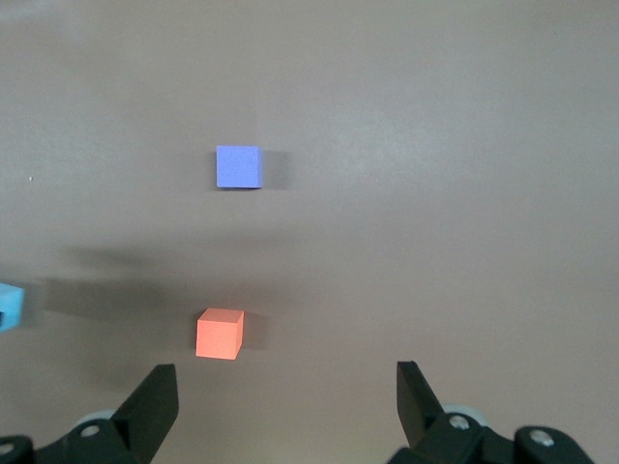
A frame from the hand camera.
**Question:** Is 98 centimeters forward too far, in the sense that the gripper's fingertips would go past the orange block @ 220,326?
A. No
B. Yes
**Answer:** B. Yes

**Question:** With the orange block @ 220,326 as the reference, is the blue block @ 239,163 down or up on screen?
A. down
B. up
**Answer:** B. up

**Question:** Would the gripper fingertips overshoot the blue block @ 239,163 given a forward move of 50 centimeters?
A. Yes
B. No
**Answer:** A. Yes

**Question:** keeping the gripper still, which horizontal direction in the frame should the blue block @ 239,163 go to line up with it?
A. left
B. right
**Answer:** B. right

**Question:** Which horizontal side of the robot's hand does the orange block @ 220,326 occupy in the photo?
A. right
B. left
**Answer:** B. left

